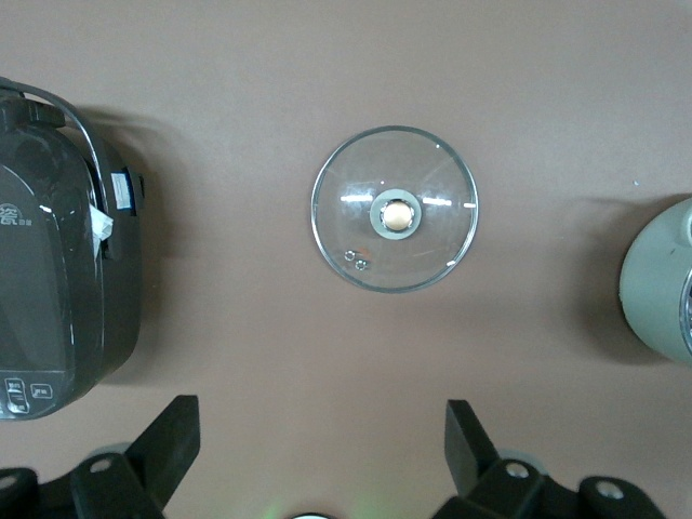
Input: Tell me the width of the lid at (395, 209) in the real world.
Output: 0.242 m
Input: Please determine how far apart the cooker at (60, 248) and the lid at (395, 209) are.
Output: 0.388 m
